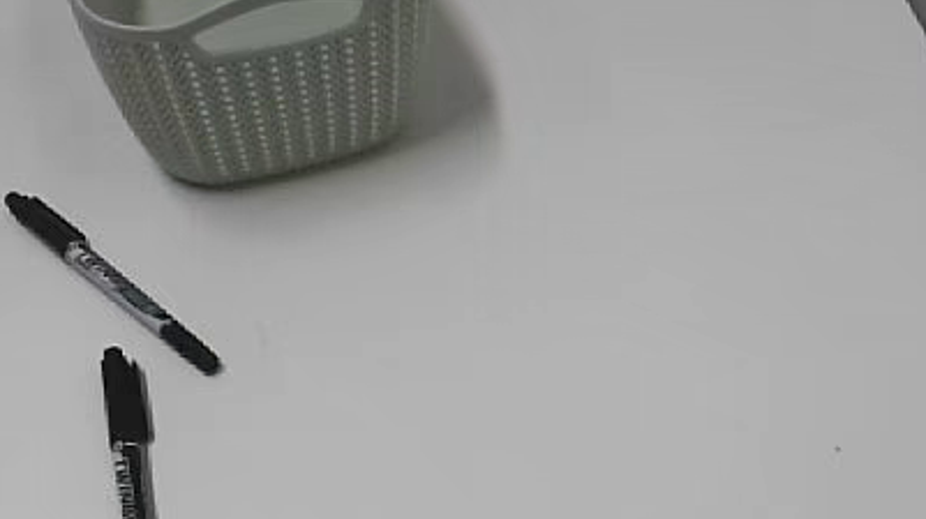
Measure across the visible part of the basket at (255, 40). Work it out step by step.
True span ≈ 13.5 cm
Edge pixels: (91, 49), (421, 49)
Span in pixels = 421 - 91 = 330 px
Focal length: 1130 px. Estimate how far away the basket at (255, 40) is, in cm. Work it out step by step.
Distance = focal length · true span / span in pixels = 1130 · 13.5 / 330 = 46.2 cm
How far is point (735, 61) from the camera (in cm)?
55.8
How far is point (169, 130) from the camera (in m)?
0.480
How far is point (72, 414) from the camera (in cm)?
43.7
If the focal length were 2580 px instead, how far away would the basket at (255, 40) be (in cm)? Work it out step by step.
Distance = focal length · true span / span in pixels = 2580 · 13.5 / 330 = 105.5 cm
